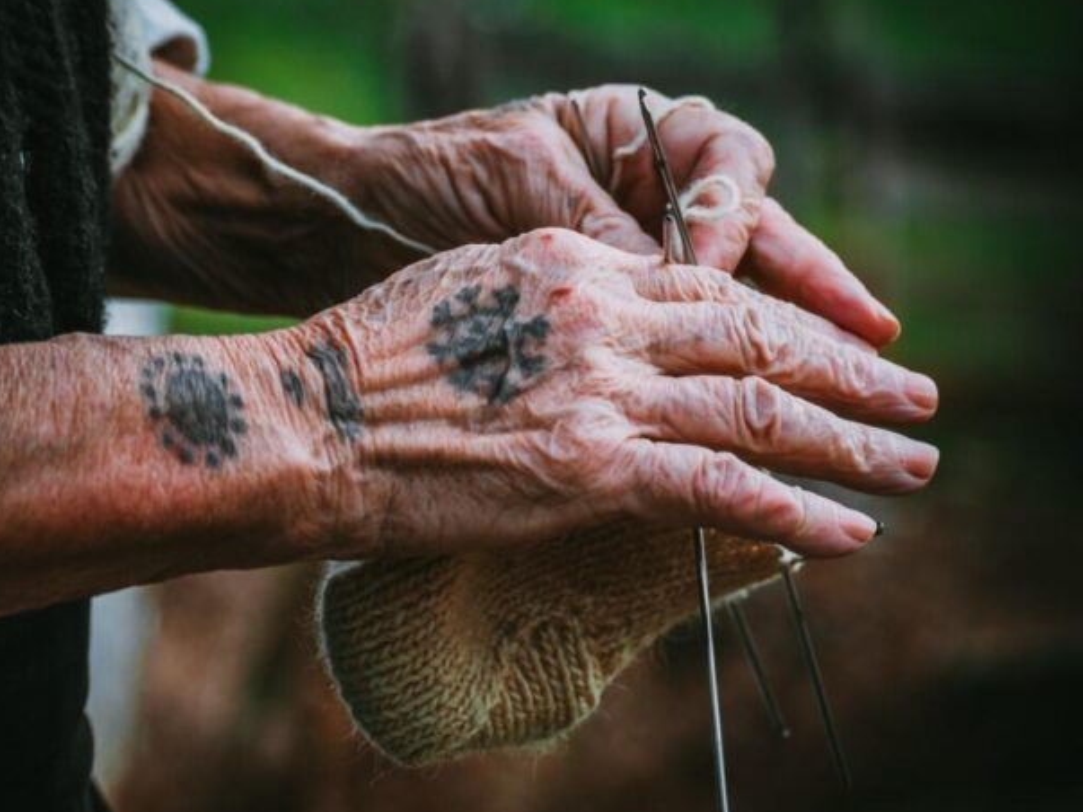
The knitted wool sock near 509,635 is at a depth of 53.7 cm.
